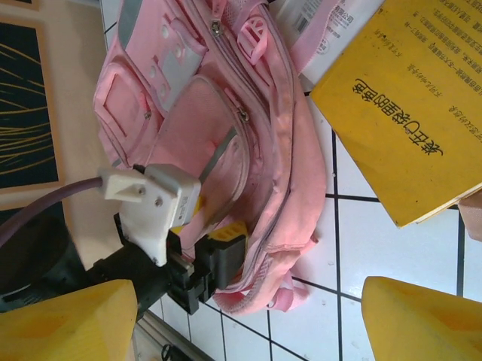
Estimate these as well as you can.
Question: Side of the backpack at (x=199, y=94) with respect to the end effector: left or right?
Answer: Confirmed: left.

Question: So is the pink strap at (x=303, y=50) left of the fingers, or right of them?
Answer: Right, as far as I can tell.

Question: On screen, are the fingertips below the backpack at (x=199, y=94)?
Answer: Yes.

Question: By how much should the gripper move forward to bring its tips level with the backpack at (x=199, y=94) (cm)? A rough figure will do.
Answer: Close to 25 cm.

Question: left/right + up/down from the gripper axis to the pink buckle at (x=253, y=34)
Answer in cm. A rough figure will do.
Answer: Shift 1 cm right and 7 cm up.

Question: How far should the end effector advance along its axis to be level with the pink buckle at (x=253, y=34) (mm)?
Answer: 241 mm from the fingertips.

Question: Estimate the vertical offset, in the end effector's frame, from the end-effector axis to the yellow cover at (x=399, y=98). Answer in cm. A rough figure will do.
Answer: Shift 3 cm up.

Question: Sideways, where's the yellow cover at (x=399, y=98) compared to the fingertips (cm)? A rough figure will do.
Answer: 11 cm right, more or less.

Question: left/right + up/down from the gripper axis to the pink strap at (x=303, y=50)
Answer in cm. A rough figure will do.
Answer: The gripper should go 6 cm right and 6 cm up.

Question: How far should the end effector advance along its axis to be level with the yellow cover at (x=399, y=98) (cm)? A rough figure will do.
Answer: It's 15 cm.

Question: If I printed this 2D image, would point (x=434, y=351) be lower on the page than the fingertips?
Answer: Yes.

